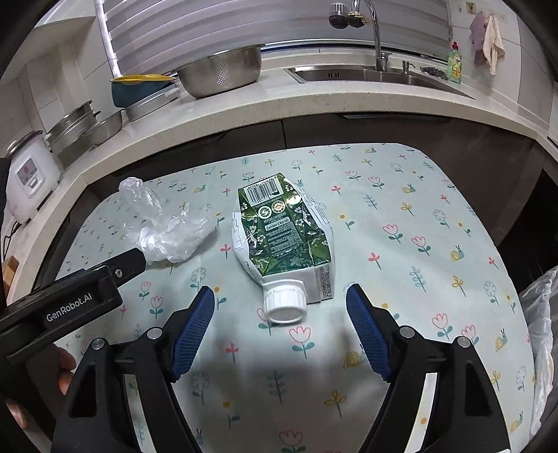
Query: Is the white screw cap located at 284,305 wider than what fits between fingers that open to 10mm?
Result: yes
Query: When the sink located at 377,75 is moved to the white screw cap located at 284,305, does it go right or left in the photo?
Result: left
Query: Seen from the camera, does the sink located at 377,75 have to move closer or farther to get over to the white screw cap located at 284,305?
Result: closer
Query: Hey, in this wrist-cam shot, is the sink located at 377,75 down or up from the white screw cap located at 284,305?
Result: up
